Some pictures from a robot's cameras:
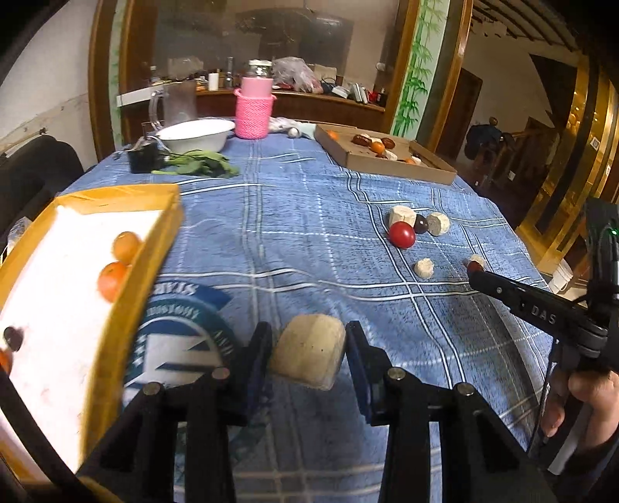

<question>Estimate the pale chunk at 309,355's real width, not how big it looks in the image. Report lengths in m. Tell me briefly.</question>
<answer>Just about 0.030 m.</answer>
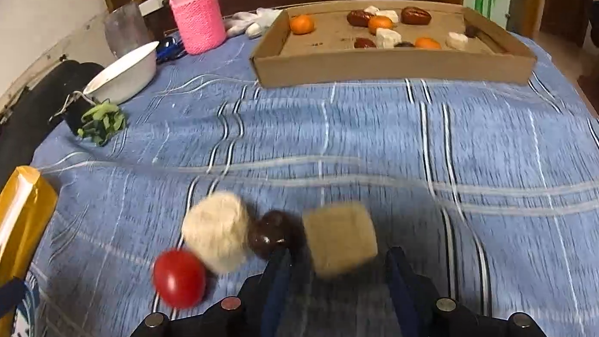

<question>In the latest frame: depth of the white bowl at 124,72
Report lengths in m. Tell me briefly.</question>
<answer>Roughly 0.260 m from the viewpoint.</answer>
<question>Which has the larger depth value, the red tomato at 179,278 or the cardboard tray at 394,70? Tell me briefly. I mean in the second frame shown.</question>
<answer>The cardboard tray is further away.</answer>
